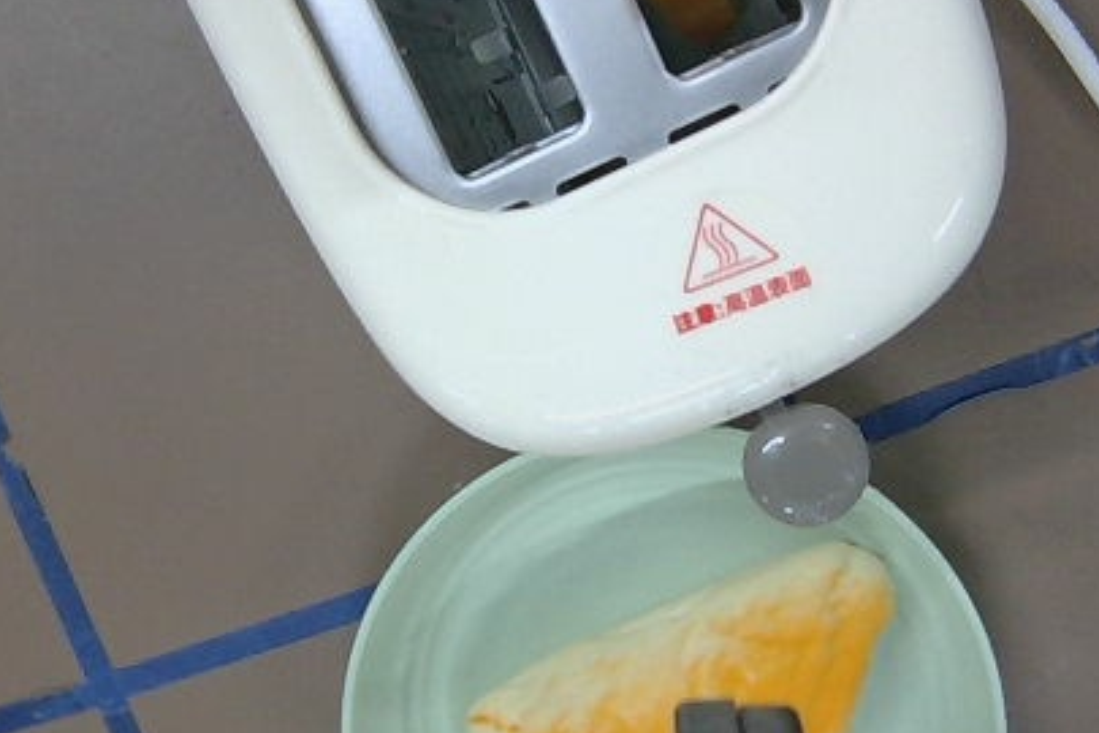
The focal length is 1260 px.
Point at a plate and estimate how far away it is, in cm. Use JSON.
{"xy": [408, 658], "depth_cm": 38.9}
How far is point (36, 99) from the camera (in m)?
0.379
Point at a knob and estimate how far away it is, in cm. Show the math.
Pixel: (801, 465)
Edges: (742, 465), (869, 465)
Size in pixels = 869 - 742 = 127 px
Physical size: about 2.4 cm
Depth = focal length * physical size / size in pixels = 1260 * 2.4 / 127 = 23.8 cm
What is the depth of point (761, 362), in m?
0.222
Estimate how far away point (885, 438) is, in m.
0.381
